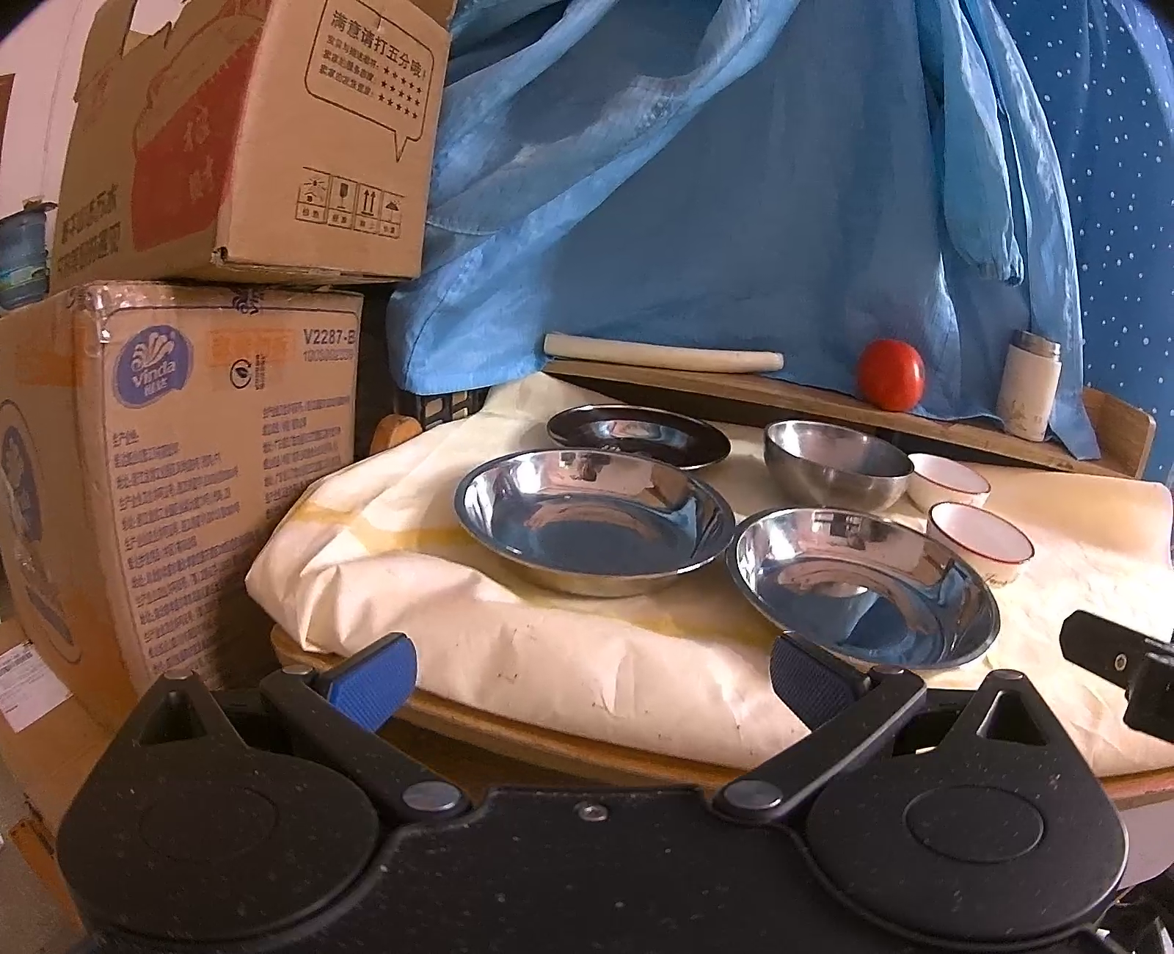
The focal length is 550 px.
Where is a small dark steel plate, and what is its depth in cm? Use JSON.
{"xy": [639, 435], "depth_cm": 51.0}
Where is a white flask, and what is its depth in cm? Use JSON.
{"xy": [1029, 384], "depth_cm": 41.8}
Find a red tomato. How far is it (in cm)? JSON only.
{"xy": [890, 373], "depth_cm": 44.3}
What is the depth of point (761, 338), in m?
0.53
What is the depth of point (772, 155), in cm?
43.6
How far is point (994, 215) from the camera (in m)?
0.31
